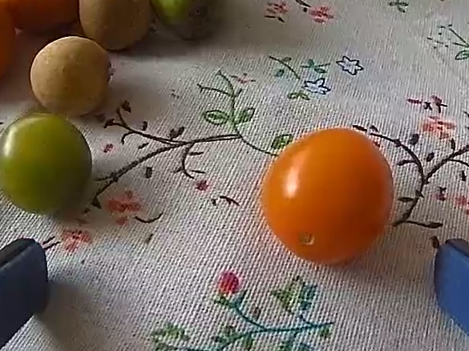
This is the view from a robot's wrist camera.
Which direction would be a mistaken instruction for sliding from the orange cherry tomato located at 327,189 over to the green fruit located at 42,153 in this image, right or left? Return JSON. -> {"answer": "right"}
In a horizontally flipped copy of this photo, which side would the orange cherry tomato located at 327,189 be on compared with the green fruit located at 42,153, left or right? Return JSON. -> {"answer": "left"}
